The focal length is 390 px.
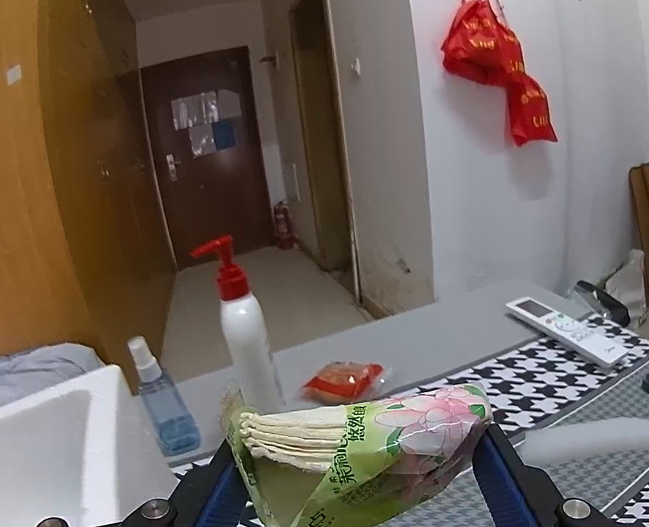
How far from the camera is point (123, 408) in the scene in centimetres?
19.1

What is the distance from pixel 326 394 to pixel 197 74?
368.9 cm

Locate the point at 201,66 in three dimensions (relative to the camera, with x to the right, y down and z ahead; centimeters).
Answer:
(-118.3, -188.8, 328.0)

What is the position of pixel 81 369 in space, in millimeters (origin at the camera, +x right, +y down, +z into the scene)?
(-823, 314, 1105)

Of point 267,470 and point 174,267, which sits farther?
point 174,267

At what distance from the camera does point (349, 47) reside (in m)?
1.703

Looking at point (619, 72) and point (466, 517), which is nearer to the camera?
point (466, 517)

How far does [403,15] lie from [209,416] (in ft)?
4.610

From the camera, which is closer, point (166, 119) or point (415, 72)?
point (415, 72)

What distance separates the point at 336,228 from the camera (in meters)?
2.899

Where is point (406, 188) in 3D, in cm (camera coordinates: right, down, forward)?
(31.6, -30.1, 152.4)

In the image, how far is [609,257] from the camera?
5.790 feet

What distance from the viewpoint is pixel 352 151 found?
77.20 inches

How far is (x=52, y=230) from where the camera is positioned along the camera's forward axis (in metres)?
1.107

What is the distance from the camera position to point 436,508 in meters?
0.252

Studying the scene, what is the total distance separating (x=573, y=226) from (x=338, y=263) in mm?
1744

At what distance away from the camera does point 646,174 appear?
1641mm

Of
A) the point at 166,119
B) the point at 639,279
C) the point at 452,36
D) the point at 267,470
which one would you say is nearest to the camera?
the point at 267,470

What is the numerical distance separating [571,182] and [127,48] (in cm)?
323.5

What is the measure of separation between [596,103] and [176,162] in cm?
331.9

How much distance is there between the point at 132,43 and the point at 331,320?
2.979 metres

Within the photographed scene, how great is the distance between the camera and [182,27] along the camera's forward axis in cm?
312.2

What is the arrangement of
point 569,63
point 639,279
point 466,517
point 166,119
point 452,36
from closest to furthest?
point 466,517 < point 452,36 < point 569,63 < point 639,279 < point 166,119
